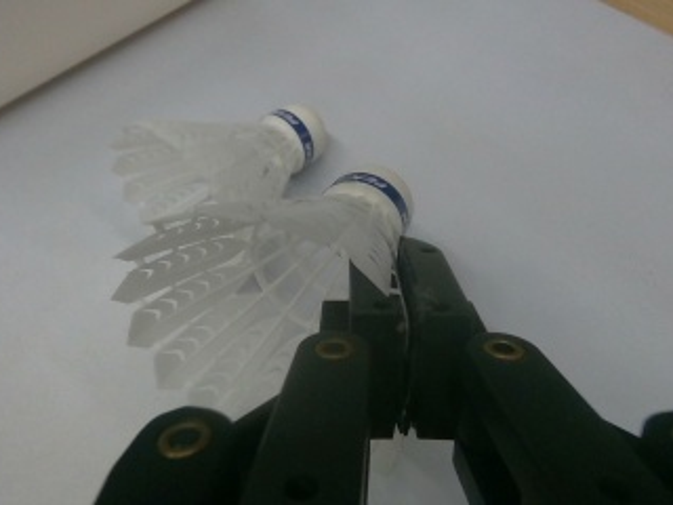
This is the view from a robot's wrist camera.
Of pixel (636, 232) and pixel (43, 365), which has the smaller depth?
Of pixel (636, 232) and pixel (43, 365), the one in front from the camera's view is pixel (43, 365).
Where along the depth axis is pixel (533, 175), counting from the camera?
The scene depth at pixel (533, 175) is 8.0 inches.
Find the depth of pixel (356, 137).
Measured from the camera, pixel (356, 137) is 8.4 inches away.
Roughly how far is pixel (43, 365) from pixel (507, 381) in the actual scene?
The actual distance between pixel (43, 365) and pixel (507, 381) is close to 6.5 inches.
